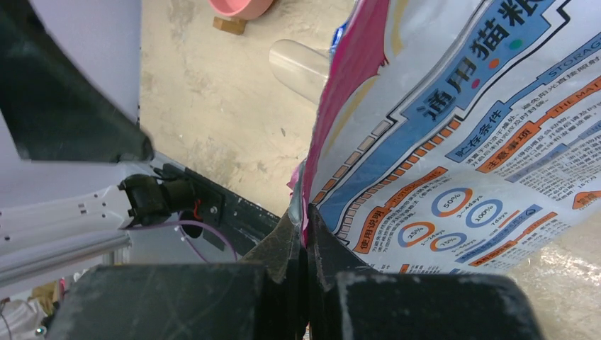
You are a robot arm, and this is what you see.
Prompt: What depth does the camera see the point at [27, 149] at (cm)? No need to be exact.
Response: Approximately 15 centimeters

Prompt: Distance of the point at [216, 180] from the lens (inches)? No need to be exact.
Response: Approximately 24 inches

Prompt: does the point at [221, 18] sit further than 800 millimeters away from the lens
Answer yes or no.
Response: No

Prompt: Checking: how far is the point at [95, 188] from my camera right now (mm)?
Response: Approximately 767 millimeters

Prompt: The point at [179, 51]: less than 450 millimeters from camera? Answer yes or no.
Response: No

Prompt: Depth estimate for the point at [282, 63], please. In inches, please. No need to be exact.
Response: Approximately 15 inches

